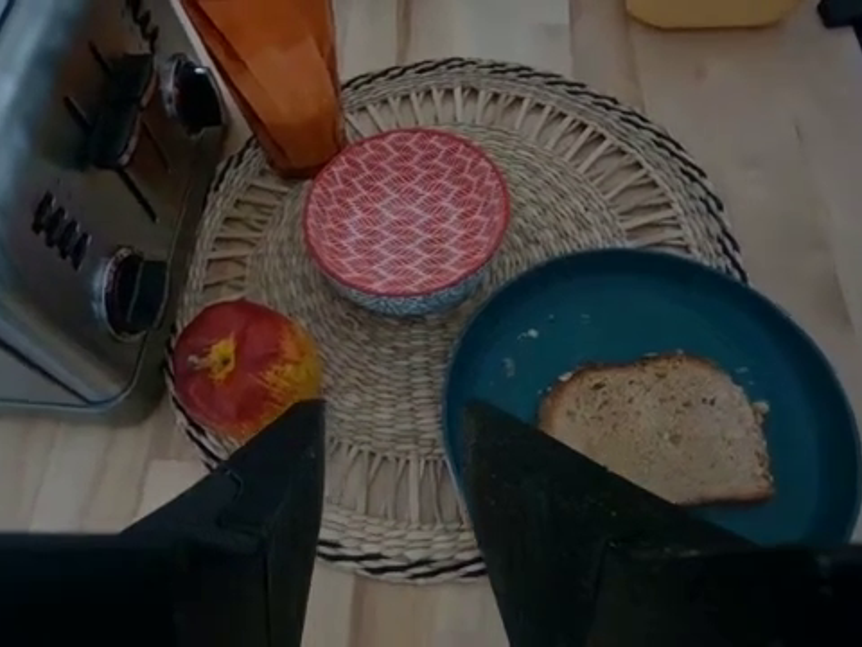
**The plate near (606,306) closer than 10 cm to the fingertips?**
no

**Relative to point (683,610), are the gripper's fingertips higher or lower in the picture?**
higher

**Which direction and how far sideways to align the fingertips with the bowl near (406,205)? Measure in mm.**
right 24 mm

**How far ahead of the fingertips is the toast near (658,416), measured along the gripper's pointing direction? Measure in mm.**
181 mm

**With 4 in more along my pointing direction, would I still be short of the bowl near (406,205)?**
yes

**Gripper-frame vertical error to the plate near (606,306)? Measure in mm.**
down 49 mm

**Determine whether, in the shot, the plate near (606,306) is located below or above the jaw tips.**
above

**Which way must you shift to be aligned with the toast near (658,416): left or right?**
right

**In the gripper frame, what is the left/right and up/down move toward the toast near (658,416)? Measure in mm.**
right 156 mm, then down 95 mm

